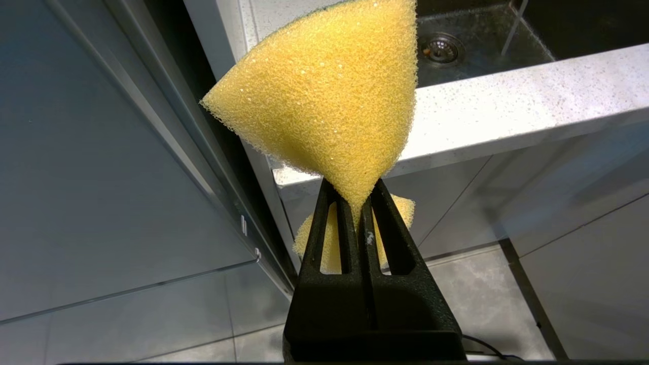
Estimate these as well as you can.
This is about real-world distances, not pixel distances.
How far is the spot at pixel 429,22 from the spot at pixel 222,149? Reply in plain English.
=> The 3D distance between the spot at pixel 429,22 and the spot at pixel 222,149 comes to 74.7 cm.
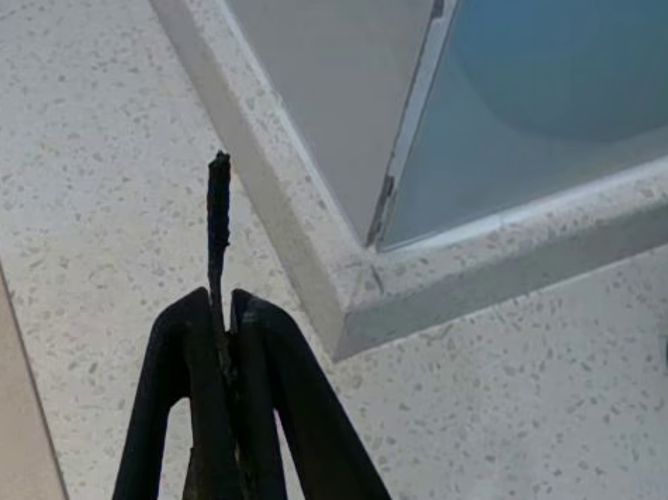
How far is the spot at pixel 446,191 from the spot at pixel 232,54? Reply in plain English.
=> The 3D distance between the spot at pixel 446,191 and the spot at pixel 232,54 comes to 12.3 cm.
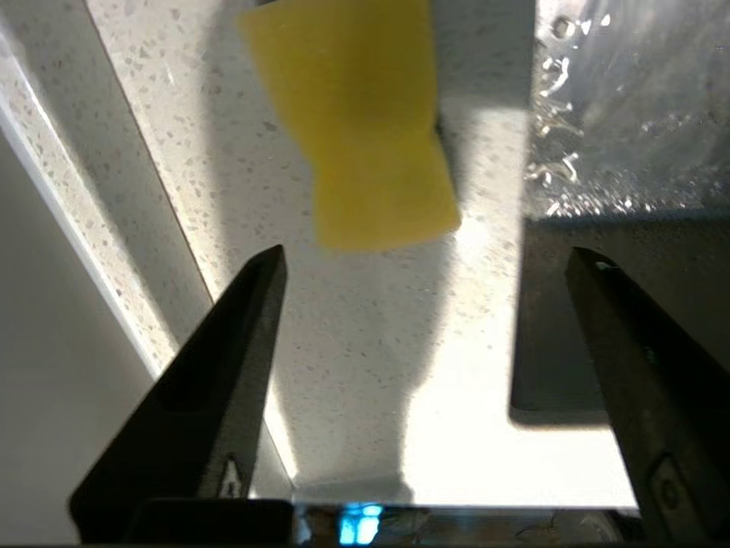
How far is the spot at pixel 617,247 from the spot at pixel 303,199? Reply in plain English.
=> The 3D distance between the spot at pixel 617,247 and the spot at pixel 303,199 comes to 32.1 cm.
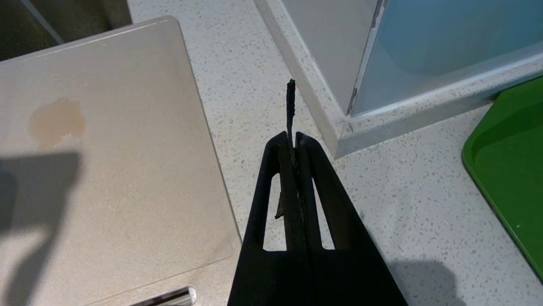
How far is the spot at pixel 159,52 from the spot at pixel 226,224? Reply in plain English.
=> The 3D distance between the spot at pixel 159,52 and the spot at pixel 226,224 comes to 24.5 cm.
